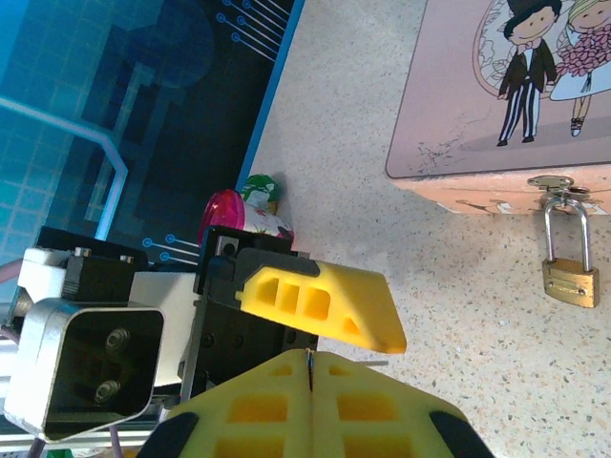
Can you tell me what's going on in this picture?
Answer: Yellow gripper fingers and other robot hardware reach over a speckled surface beside a blue circuit-patterned mat, near a pink box decorated with a cartoon couple and fastened with a padlock.
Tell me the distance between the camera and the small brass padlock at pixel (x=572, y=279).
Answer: About 22.7 cm
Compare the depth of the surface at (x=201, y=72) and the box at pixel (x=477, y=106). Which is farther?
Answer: The surface at (x=201, y=72)
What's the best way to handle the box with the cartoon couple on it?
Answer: Hold it by its sides rather than pulling on the latch.
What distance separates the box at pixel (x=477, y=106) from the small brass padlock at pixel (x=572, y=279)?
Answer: About 12.4 cm
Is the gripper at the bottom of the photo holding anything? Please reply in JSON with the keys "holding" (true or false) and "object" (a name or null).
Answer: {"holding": false, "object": null}
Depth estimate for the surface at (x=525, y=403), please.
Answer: About 24.9 cm
